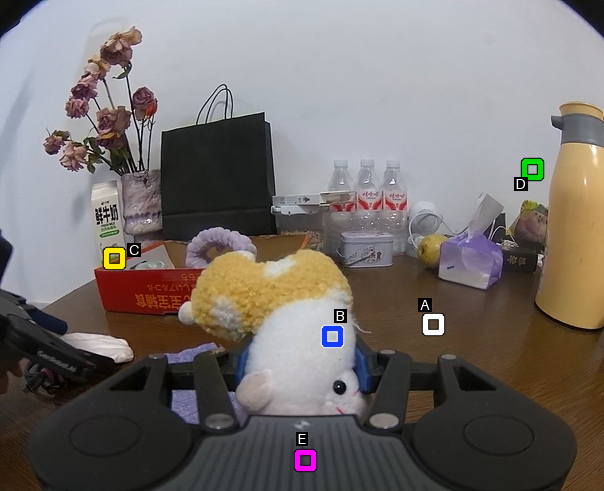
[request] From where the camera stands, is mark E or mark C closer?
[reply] Mark E
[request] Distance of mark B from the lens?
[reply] 0.114 meters
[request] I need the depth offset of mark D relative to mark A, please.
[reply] 0.278 meters
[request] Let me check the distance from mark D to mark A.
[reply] 0.707 meters
